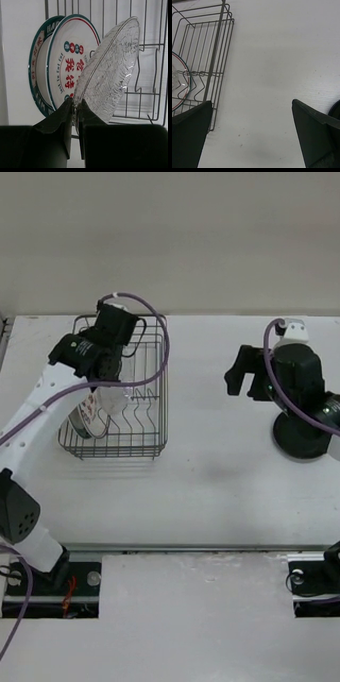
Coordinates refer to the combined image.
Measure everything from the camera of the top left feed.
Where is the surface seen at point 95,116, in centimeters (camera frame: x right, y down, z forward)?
(0.8, 2.2, 9.2)

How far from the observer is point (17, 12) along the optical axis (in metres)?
0.404

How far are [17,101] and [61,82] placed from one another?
0.289m

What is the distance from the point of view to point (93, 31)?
29.0 centimetres

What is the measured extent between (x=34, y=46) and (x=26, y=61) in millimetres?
245

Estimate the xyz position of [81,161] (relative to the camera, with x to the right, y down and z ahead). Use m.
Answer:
(-0.001, 0.035, 0.061)

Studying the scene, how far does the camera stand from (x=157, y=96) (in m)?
0.329

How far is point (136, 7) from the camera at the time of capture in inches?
12.44

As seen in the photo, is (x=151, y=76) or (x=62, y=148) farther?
(x=151, y=76)

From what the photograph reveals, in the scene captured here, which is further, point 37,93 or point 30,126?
point 37,93

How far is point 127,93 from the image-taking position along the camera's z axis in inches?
13.55

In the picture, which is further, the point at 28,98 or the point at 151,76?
the point at 28,98

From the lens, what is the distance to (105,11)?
335 mm

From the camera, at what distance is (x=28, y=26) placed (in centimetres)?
39.9

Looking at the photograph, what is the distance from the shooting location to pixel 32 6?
0.387 meters

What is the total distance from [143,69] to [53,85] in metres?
0.228

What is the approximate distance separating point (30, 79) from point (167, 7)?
1.051ft
